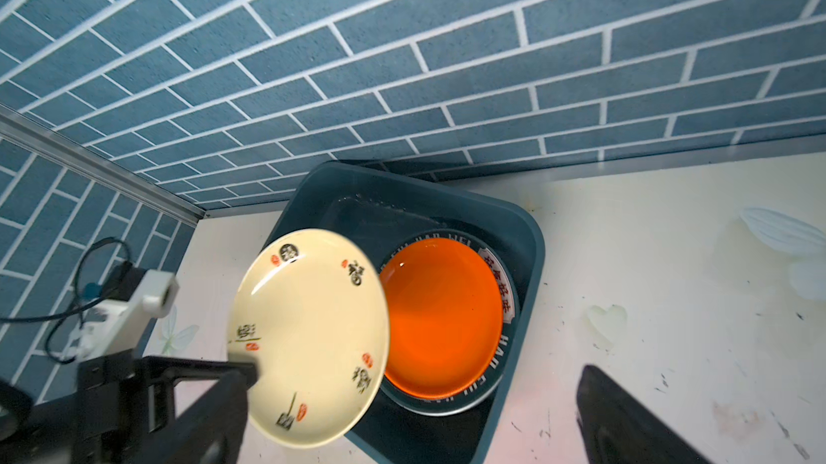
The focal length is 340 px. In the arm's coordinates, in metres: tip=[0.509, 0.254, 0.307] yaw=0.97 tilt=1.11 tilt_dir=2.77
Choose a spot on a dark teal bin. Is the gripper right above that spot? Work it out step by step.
Dark teal bin: at (524, 243)
Where the gripper would land: (537, 422)
Error right in the image ≈ 0.023 m, ignoring height (the point only appears left of the landing spot because of the viewpoint)
Error up in the image ≈ 0.144 m
Image right, in the arm's axes = (cos(yaw), sin(yaw)) = (cos(0.97), sin(0.97)) = (0.565, 0.825)
Image up, in the arm's axes = (-sin(yaw), cos(yaw)) = (-0.825, 0.565)
Move = error right × image right + error up × image up = 0.023 × (0.565, 0.825) + 0.144 × (-0.825, 0.565) = (-0.106, 0.100) m
Target = tip + move = (0.509, 0.254) + (-0.106, 0.100) = (0.403, 0.354) m
Length of the move = √((-0.106)² + 0.100²) = 0.146 m
Lined up (within 0.02 m)? 0.146 ≥ 0.02, so no
